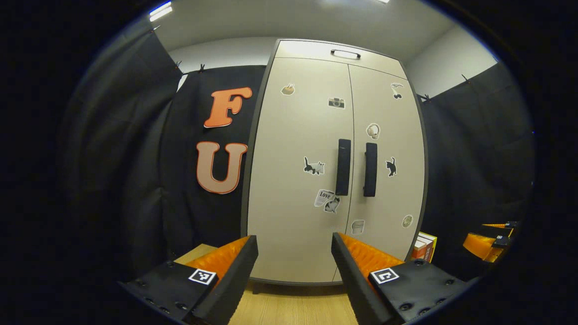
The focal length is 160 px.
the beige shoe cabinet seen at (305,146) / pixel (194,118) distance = 859 mm
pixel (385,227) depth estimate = 360 mm
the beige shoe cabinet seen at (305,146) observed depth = 397 mm
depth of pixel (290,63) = 437 mm
